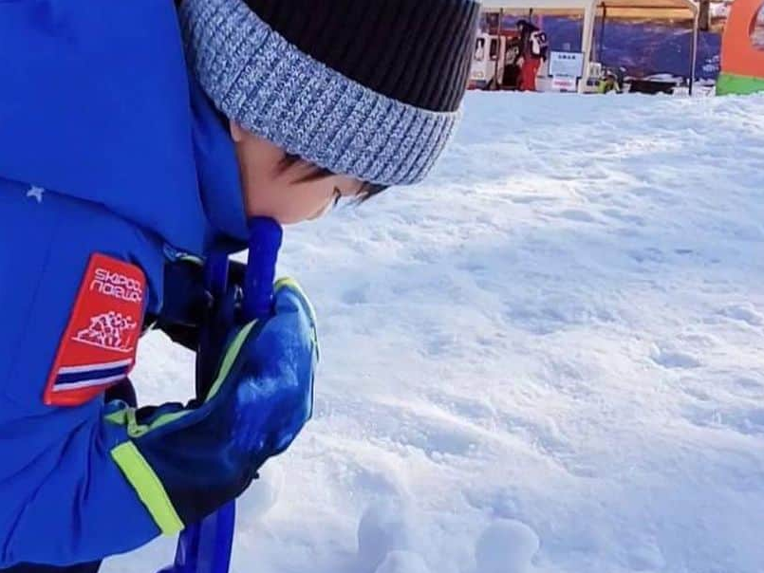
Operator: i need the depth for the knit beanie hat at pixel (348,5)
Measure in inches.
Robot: Maybe 35.0 in.
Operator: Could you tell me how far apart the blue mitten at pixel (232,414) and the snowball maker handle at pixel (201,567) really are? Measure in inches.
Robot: I'd say 6.4 in.
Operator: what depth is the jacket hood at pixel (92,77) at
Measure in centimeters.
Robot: Looks like 83.0 cm.
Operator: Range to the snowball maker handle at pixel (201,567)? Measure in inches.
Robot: Maybe 37.6 in.
